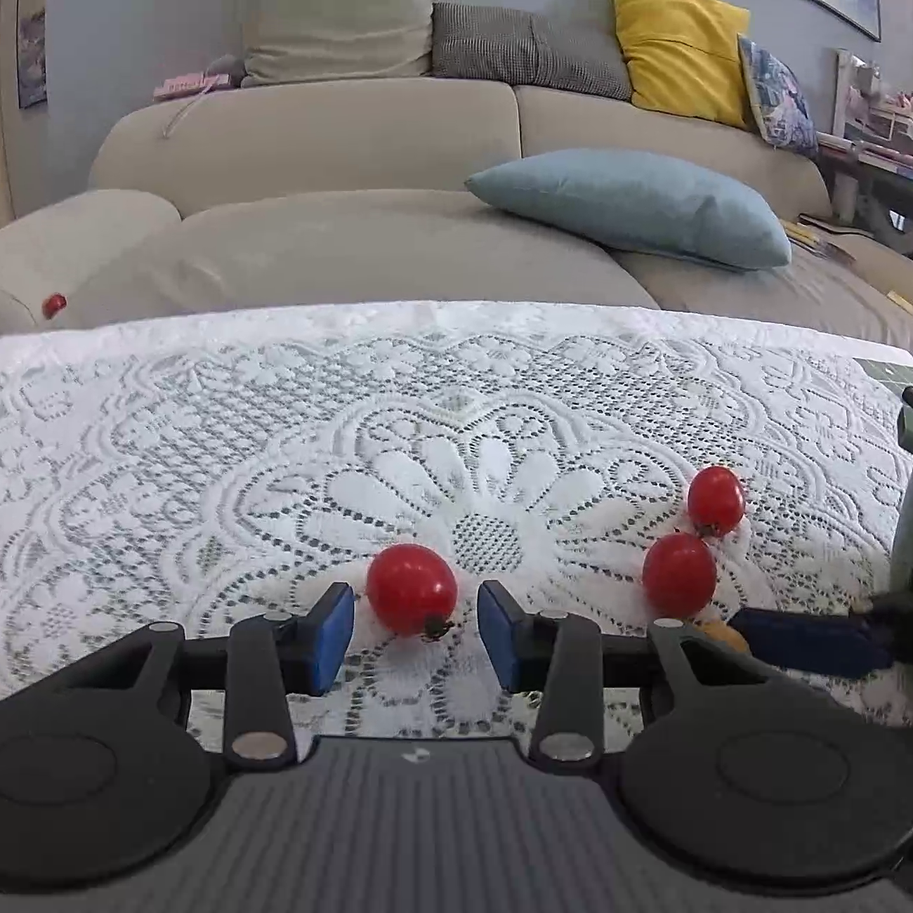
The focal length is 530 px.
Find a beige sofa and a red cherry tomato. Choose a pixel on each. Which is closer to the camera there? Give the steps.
Beige sofa: pixel (343, 239), depth ≈ 57.4 cm
Red cherry tomato: pixel (413, 588), depth ≈ 16.6 cm
Comparison: 16.6 < 57.4
Answer: red cherry tomato
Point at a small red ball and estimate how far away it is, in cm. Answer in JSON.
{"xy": [55, 304], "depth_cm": 52.7}
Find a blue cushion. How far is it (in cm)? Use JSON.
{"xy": [631, 204], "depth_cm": 57.3}
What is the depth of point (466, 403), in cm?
29.6
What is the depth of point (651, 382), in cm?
32.6
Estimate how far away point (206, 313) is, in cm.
44.9
